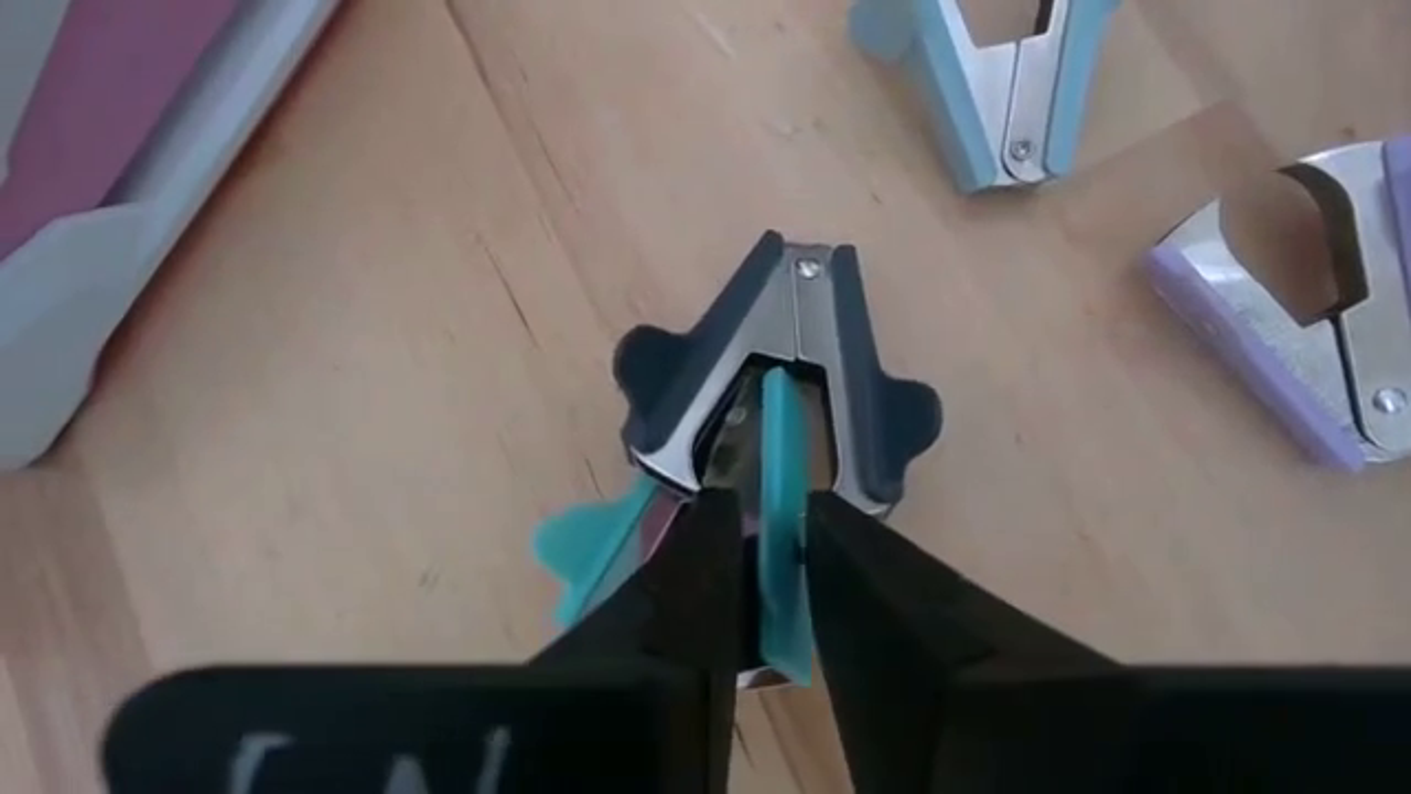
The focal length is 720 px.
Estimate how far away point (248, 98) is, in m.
0.149
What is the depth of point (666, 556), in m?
0.081
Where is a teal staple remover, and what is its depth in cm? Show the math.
Pixel: (766, 382)
Edges: (629, 403), (884, 512)
Apparent size = sqrt((884 - 629)**2 + (512 - 403)**2) = 277 px
Actual size ~ 4.5 cm
Distance from the camera = focal length * actual size / apparent size = 720 * 4.5 / 277 = 11.7 cm
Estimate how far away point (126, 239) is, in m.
0.141
